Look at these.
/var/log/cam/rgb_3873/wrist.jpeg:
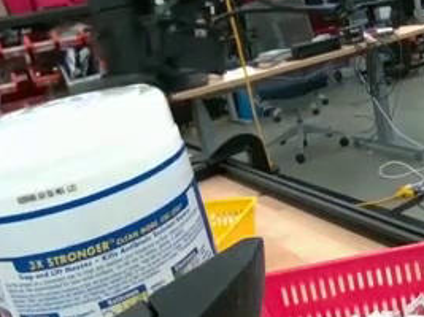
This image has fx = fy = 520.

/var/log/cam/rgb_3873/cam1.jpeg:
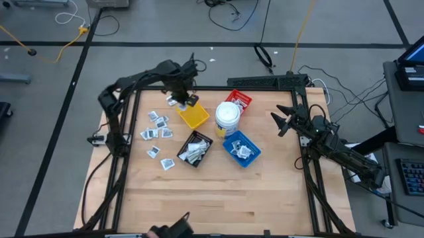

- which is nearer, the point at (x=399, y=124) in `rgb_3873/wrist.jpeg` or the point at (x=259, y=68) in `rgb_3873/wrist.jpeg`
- The point at (x=259, y=68) in `rgb_3873/wrist.jpeg`
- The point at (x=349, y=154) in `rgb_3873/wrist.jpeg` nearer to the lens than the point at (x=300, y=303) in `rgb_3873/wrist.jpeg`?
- No
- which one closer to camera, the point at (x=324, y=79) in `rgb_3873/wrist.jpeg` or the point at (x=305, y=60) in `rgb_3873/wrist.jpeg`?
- The point at (x=305, y=60) in `rgb_3873/wrist.jpeg`
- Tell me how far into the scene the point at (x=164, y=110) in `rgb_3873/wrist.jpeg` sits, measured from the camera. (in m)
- 0.21m
